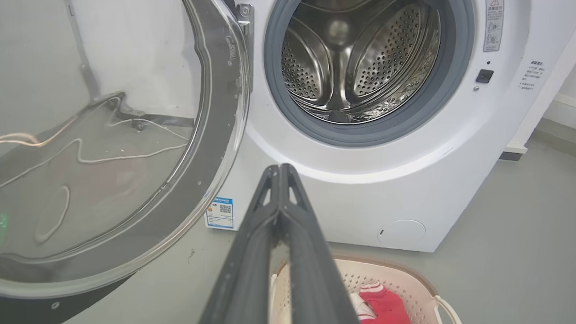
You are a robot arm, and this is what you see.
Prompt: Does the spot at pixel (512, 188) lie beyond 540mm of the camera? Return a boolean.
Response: True

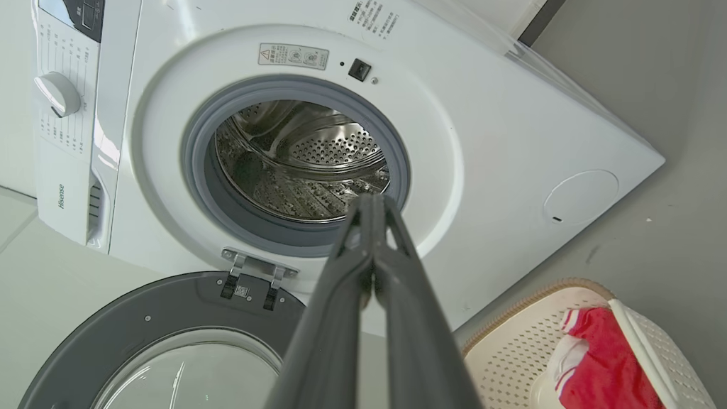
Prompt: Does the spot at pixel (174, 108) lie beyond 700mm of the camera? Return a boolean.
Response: False

